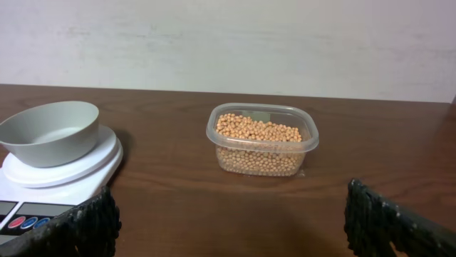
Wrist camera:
Looking at the blue MODE button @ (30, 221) and the bowl @ (50, 133), the one lying farther from the gripper's fingertips is the bowl.
The scale @ (41, 191) is the target; the vertical direction the bowl @ (50, 133) needs to travel in the image is down.
Best lateral move for the gripper to line up with the scale @ (41, 191): left.
